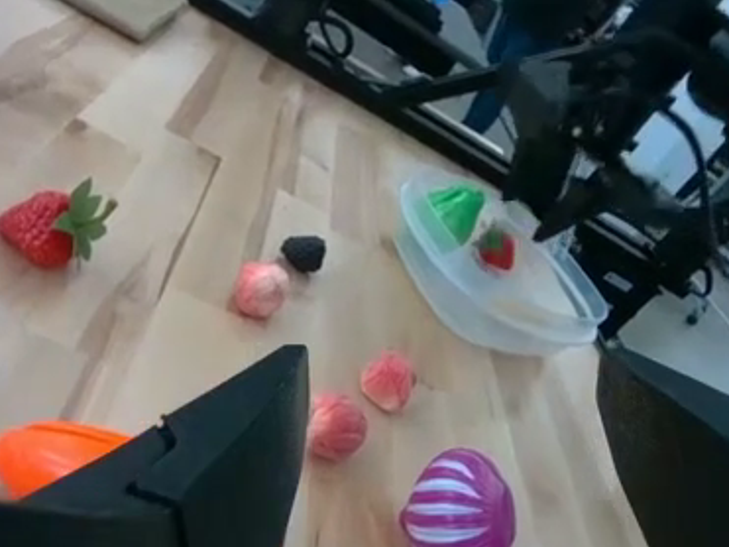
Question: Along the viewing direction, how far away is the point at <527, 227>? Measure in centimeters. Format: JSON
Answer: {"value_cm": 60.7}

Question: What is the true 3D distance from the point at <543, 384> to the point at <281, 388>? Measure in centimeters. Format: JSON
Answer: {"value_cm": 40.6}

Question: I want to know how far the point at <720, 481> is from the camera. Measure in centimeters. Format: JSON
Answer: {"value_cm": 7.1}

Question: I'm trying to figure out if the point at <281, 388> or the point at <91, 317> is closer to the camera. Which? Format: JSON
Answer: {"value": "point at <281, 388>"}

